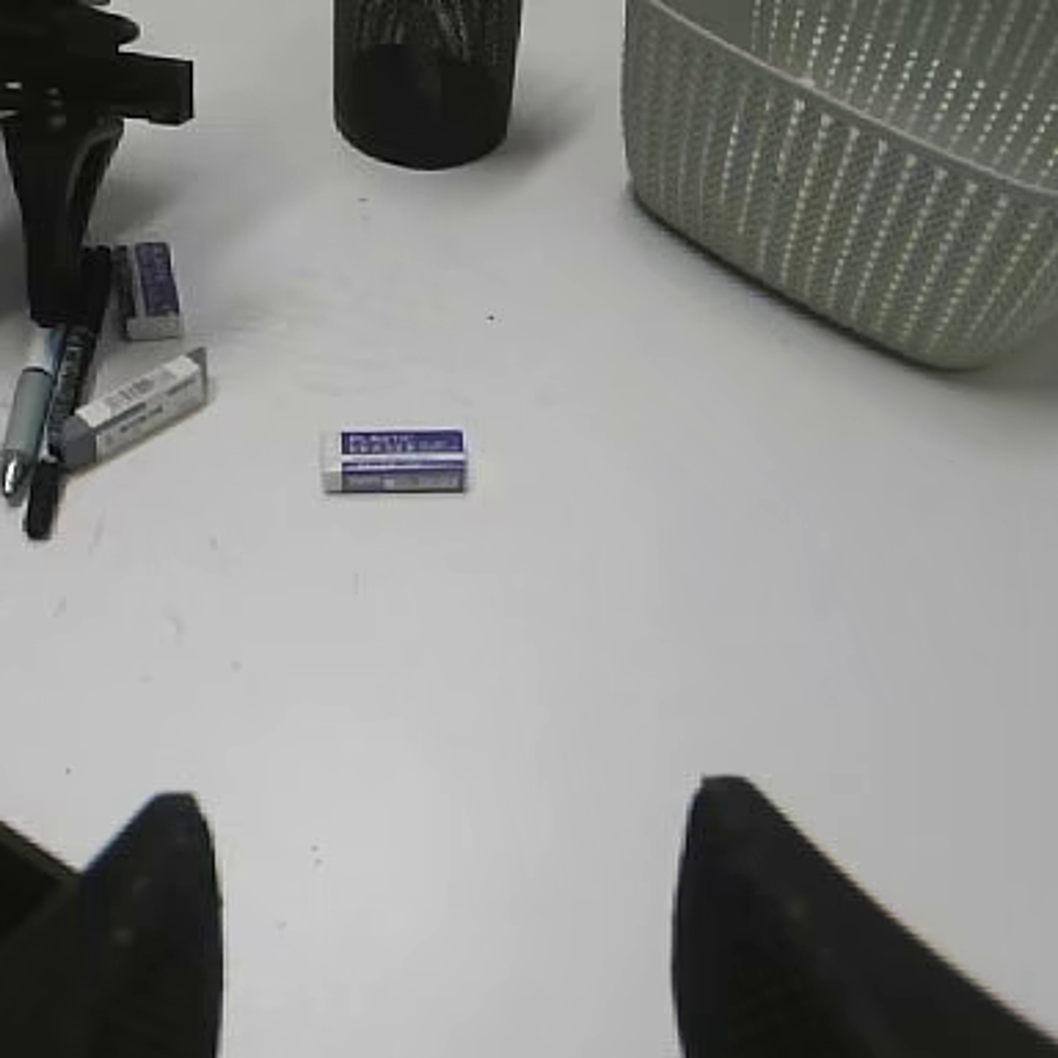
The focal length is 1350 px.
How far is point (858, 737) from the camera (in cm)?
40.0
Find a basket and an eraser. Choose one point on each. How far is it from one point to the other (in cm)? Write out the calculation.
Basket: pixel (918, 166), depth ≈ 44.3 cm
Eraser: pixel (362, 461), depth ≈ 44.3 cm
Gap across the image ≈ 20.5 cm
Depth gap = 44.3 − 44.3 = 0.0 cm
Distance = √(gap across the image² + depth gap²) = √(20.5² + 0.0²) = 20.5 cm
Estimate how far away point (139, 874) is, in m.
0.099
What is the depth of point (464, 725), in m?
0.393
